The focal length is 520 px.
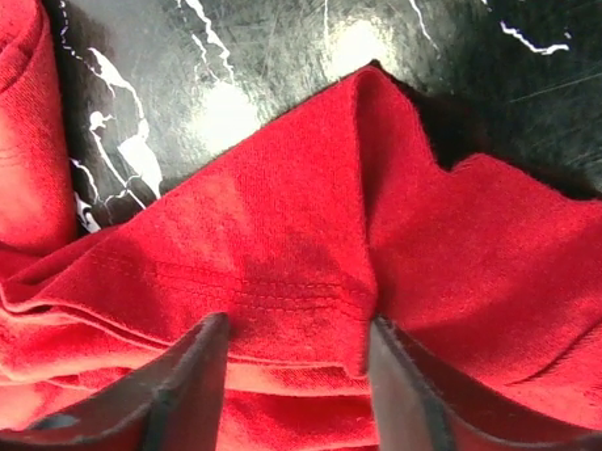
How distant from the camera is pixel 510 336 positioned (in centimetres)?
12.1

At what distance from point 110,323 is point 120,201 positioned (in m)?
0.051

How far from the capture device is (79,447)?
0.165 feet

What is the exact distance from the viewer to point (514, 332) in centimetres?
12.1

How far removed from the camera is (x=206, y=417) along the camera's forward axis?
112mm

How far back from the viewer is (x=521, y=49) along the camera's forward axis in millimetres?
107

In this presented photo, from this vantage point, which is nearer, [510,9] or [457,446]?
[457,446]

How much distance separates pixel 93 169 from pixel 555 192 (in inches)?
5.91

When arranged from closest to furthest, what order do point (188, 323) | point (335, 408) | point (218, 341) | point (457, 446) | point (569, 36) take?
point (457, 446), point (569, 36), point (218, 341), point (188, 323), point (335, 408)

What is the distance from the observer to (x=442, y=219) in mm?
126

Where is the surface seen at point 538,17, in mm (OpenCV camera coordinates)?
(47, -41, 103)

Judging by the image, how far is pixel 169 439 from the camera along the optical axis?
0.081 metres

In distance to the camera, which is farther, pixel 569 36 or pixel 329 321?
pixel 329 321

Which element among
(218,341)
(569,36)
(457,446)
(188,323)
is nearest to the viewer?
(457,446)

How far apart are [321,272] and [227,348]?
0.115 ft

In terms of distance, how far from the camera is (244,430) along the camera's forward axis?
0.191 m

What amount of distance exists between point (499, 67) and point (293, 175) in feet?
0.177

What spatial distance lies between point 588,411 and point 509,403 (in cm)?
6.3

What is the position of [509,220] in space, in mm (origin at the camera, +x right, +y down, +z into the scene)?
(49, -1, 120)

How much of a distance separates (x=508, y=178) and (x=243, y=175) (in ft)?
0.220

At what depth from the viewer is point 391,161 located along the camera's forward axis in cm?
12.5

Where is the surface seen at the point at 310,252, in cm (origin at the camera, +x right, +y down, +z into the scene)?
(0.2, 0.7, 13.8)

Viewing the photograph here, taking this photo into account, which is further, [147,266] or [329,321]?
[147,266]
